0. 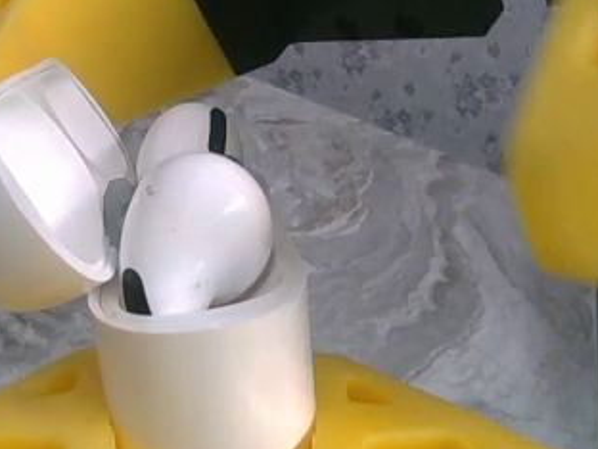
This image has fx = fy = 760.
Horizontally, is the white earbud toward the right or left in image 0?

Left.

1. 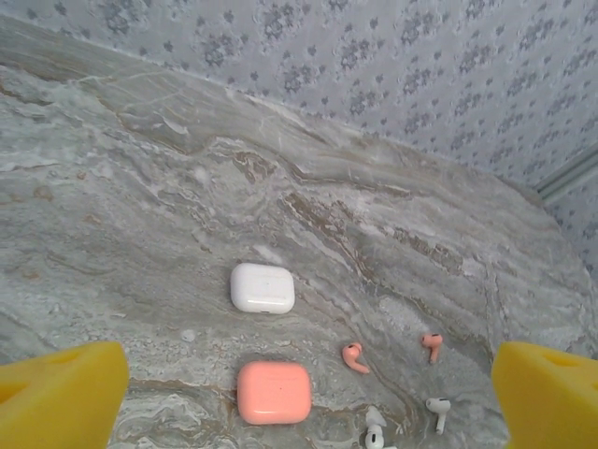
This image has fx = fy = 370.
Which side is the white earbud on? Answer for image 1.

Right.

